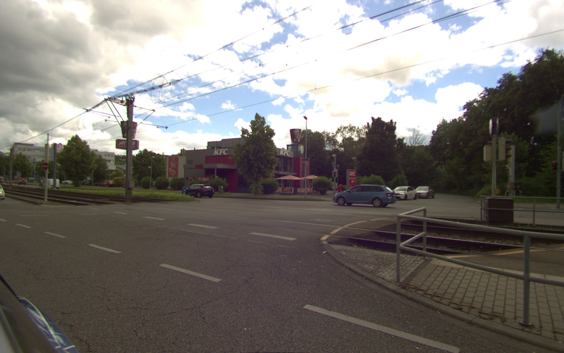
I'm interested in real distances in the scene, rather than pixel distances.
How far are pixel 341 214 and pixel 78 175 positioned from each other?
73.6m

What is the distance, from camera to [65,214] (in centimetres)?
1429

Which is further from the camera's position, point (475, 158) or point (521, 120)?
point (475, 158)

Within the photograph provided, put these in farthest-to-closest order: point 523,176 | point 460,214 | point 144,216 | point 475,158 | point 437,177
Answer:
point 437,177, point 475,158, point 523,176, point 460,214, point 144,216

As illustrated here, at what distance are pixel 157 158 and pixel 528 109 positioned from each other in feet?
225

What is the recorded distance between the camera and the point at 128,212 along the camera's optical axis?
14.7 metres

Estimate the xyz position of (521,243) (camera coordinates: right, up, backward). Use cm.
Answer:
(645, -174, -775)

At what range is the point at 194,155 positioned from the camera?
57690 millimetres

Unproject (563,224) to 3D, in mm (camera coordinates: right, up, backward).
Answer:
(9258, -1540, -9496)

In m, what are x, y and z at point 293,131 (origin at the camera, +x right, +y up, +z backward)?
(3.09, 8.47, -58.32)

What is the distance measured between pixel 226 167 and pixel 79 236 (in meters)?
41.7

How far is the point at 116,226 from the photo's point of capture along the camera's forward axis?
33.2ft

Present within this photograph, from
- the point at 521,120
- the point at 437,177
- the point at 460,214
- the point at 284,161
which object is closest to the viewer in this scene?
the point at 460,214

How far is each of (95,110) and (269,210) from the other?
55.1ft

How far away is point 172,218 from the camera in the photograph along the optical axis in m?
11.7

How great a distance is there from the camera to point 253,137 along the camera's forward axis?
109 ft

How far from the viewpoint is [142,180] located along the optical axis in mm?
67126

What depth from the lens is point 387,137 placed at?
51.6m

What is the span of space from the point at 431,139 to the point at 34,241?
78701mm

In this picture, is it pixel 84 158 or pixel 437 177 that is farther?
pixel 84 158

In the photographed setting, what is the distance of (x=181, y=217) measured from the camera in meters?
12.2

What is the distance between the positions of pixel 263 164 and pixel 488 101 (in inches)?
1290

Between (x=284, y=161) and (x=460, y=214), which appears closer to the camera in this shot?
(x=460, y=214)
